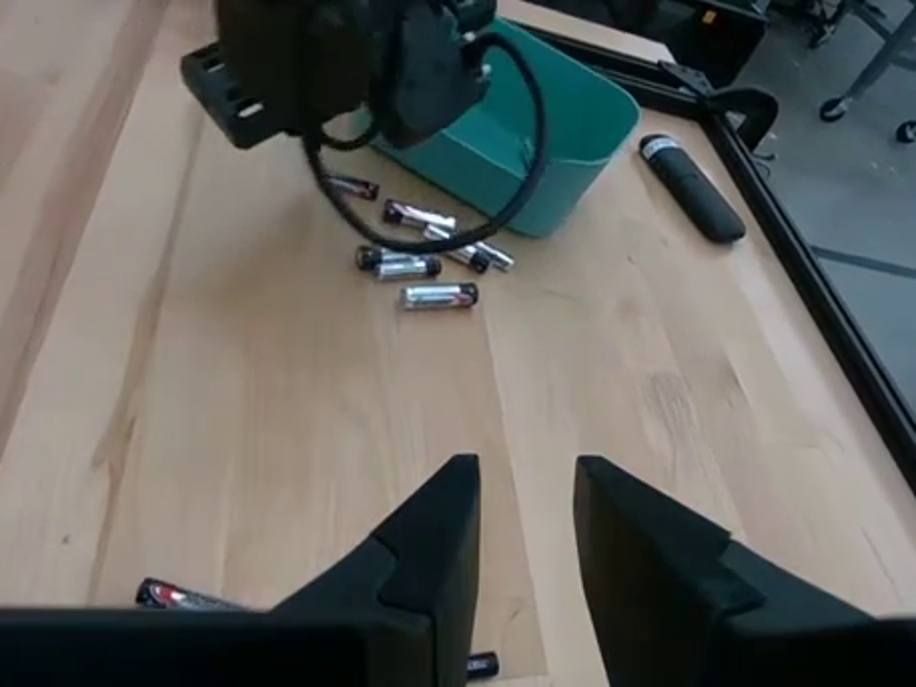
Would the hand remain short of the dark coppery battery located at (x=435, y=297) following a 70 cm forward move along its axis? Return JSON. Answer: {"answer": false}
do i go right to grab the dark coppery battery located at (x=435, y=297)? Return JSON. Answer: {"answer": false}
